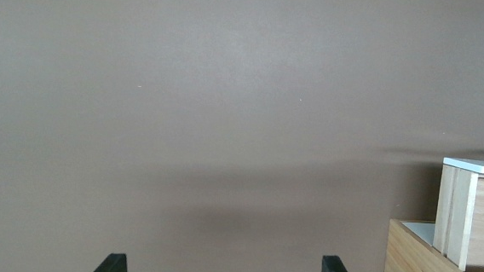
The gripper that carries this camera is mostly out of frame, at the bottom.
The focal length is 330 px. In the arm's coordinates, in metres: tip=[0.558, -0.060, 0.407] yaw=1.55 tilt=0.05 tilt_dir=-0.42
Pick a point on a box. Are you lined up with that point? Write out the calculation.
Box: pixel (475, 229)
Spot straight below the gripper: (245, 141)
Gap right in the image ~ 0.317 m
Gap up in the image ~ -0.105 m
Image right, in the arm's axes = (cos(yaw), sin(yaw)) = (cos(1.55), sin(1.55)) = (0.021, 1.000)
Image up, in the arm's axes = (-sin(yaw), cos(yaw)) = (-1.000, 0.021)
Move = gap right * image right + gap up * image up = 0.317 * (0.021, 1.000) + (-0.105) * (-1.000, 0.021) = (0.112, 0.315) m
New position = tip + move = (0.558, -0.060) + (0.112, 0.315) = (0.670, 0.255) m
Length of the move = sqrt(0.112**2 + 0.315**2) = 0.334 m
Lined up (within 0.02 m)? 0.334 >= 0.02, so no
